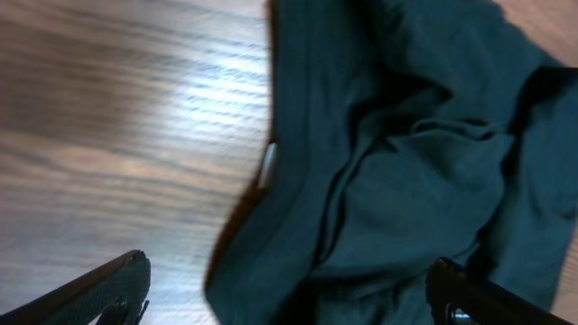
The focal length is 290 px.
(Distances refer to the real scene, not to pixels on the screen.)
1. Please compute the straight-line distance between pixel (467,312) and pixel (205,79). Tell me briefly.
The distance is about 13.5 centimetres.
2. Compute the norm of the vector from pixel (8,129) to pixel (129,130). Tell me briefly.
My estimate is 4.2 centimetres.
3. Who is nearer to the camera, pixel (17,32) or pixel (467,312)? Tell me briefly.
Pixel (467,312).
4. For this image, determine the depth of pixel (8,129). Tell me briefly.
About 11.5 centimetres from the camera.
5. From this vantage point, how far off is pixel (205,79)? Tell me briefly.
It's about 14.2 centimetres away.
